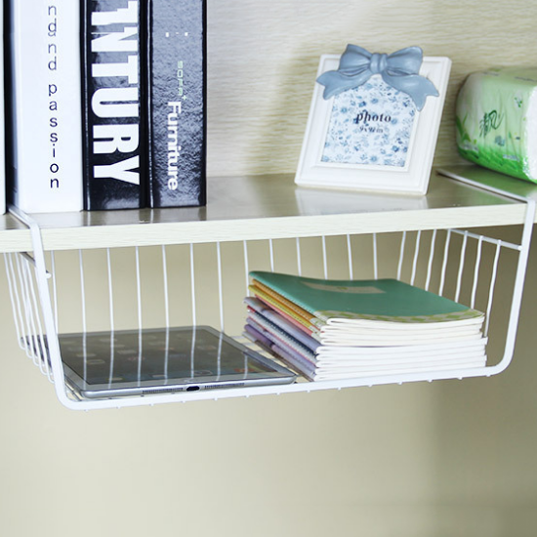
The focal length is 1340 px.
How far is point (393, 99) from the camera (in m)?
1.14
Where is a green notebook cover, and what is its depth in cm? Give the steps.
Pixel: (365, 300)
Edge pixels: (250, 274), (482, 315)
Size in the image = sqrt((482 - 250)**2 + (315 - 274)**2) = 236 px
True size ~ 20.0 cm
Distance from the camera = focal length * true size / size in the image = 1340 * 20.0 / 236 = 113.6 cm
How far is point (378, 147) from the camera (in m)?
1.15
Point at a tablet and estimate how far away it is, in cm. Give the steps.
Pixel: (163, 361)
Edge pixels: (61, 359), (294, 375)
Size in the image = sqrt((294 - 61)**2 + (375 - 359)**2) = 234 px
True size ~ 19.0 cm
Distance from the camera = focal length * true size / size in the image = 1340 * 19.0 / 234 = 108.8 cm
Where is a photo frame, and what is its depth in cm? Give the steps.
Pixel: (373, 135)
Edge pixels: (297, 170), (443, 102)
Size in the image = sqrt((443 - 297)**2 + (170 - 102)**2) = 161 px
True size ~ 13.8 cm
Distance from the camera = focal length * true size / size in the image = 1340 * 13.8 / 161 = 114.9 cm
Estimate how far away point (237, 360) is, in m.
1.11
